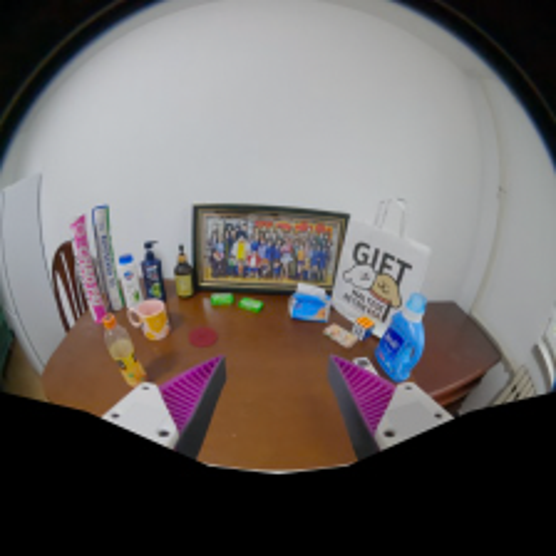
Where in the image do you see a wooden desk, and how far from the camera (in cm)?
(274,398), 45.8 cm

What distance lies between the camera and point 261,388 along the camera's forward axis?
48.4 cm

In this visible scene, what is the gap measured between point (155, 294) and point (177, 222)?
0.32 m

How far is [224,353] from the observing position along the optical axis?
57.7 centimetres

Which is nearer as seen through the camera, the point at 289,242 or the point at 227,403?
the point at 227,403

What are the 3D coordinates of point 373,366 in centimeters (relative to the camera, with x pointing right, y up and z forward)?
(28.0, -26.6, 56.4)

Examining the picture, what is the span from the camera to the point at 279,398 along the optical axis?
1.506 ft

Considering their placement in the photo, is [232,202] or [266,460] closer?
[266,460]

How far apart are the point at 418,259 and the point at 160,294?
0.88 m

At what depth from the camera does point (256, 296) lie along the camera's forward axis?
0.88 m

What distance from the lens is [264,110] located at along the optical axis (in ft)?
2.19

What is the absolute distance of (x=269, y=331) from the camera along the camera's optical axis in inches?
27.08

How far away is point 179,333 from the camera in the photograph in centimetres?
62.5

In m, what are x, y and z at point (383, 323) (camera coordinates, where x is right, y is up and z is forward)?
(0.354, -0.160, 0.666)

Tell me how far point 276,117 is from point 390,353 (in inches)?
36.19

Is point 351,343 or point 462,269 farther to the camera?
point 462,269

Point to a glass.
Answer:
[155, 318]

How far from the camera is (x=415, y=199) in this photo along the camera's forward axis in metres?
0.87

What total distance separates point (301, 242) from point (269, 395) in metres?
0.59
